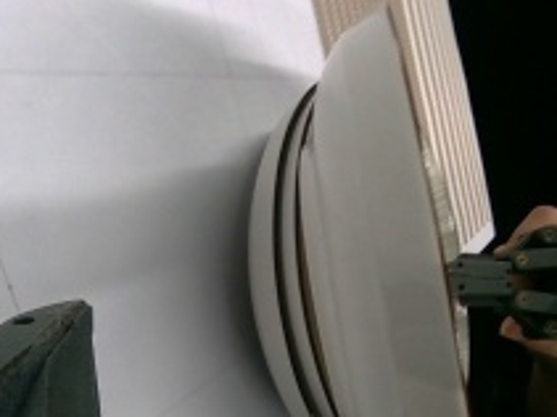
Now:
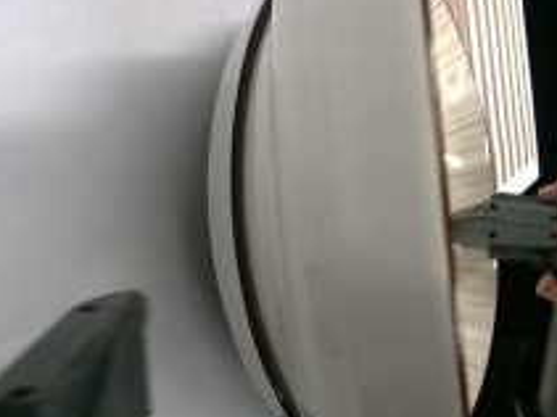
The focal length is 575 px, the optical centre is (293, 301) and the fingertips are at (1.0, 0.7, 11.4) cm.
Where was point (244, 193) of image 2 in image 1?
[286, 251]
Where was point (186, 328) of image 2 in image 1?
[229, 374]
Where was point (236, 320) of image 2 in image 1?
[275, 358]
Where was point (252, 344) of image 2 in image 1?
[290, 375]
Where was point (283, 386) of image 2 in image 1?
[319, 407]
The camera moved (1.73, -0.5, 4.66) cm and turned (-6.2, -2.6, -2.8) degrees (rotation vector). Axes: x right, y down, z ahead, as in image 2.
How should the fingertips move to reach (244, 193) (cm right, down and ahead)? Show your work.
Same point in image 1: (286, 251)
Lens distortion: small
Without the rotation = (286, 251) rotated by (6.2, 2.6, 2.8) degrees = (316, 188)
Disparity in x = 316 - 244 = 72 px
Pixels from centre = 316 - 293 = 23 px
Depth = (focal length * move right - pixels from centre * move ahead) / disparity = (575 * 1.73 - 23 * 4.66) / 72 = (994.75 - 107.18) / 72 = 887.57 / 72 = 12.3 cm
Right of the camera = (x - centre x) * depth / focal length = (244 - 293) * 12.3 / 575 = -1.0 cm
Down from the camera = (y - centre y) * depth / focal length = (193 - 301) * 12.3 / 575 = -2.3 cm
Offset = (right, down, depth) - fingertips = (-1.0, -2.3, 12.3) - (1.0, 0.7, 11.4) = (-2.0, -3.0, 0.9) cm
Between the fingers? no
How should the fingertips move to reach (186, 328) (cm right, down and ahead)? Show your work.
Same point in image 1: (229, 374)
Lens distortion: small
Without the rotation = (229, 374) rotated by (6.2, 2.6, 2.8) degrees = (254, 309)
Disparity in x = 254 - 186 = 68 px
Pixels from centre = 254 - 293 = -39 px
Depth = (focal length * move right - pixels from centre * move ahead) / disparity = (575 * 1.73 - (-39) * 4.66) / 68 = (994.75 - (-181.74)) / 68 = 1176.49 / 68 = 17.3 cm
Right of the camera = (x - centre x) * depth / focal length = (186 - 293) * 17.3 / 575 = -3.2 cm
Down from the camera = (y - centre y) * depth / focal length = (328 - 301) * 17.3 / 575 = 0.8 cm
Offset = (right, down, depth) - fingertips = (-3.2, 0.8, 17.3) - (1.0, 0.7, 11.4) = (-4.2, 0.1, 5.9) cm
Between the fingers? no
